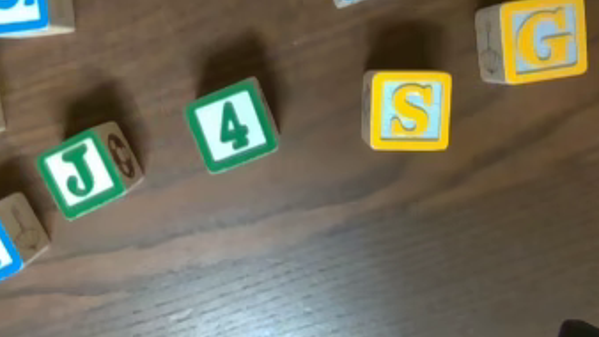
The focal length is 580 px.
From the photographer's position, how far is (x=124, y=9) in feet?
0.809

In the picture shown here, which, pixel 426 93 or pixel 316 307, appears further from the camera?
pixel 316 307

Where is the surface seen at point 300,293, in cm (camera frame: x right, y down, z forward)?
(0.0, 5.9, 27.2)

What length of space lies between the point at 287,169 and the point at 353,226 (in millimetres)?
40

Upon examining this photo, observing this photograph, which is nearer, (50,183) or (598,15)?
(50,183)

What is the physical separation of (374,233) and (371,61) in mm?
77

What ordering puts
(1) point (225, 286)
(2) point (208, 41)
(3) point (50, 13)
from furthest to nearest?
(1) point (225, 286) > (2) point (208, 41) > (3) point (50, 13)

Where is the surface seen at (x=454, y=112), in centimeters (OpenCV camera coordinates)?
(6.6, -2.4, 25.7)

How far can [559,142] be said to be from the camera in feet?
0.853

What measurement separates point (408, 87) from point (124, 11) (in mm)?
126

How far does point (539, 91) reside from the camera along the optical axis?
256mm

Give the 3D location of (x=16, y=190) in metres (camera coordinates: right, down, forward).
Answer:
(-0.134, 0.010, 0.260)

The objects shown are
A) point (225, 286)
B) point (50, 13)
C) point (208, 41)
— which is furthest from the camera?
point (225, 286)

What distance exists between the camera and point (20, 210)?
0.252 meters

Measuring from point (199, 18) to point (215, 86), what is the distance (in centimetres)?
3.0

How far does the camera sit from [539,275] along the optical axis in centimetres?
27.1

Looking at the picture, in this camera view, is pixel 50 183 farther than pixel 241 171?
No

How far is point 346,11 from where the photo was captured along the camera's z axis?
24.9cm

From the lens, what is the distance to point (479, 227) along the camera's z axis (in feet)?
0.875

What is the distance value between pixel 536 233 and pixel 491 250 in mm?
21

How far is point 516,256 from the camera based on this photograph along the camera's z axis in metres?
0.269

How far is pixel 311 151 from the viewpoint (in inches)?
10.21

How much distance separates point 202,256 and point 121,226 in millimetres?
41
